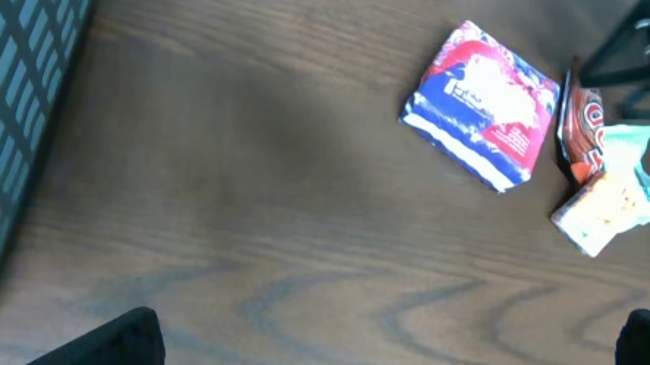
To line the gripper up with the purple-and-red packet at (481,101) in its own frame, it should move 88 mm right and 71 mm down.
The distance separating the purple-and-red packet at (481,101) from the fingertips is 378 mm.
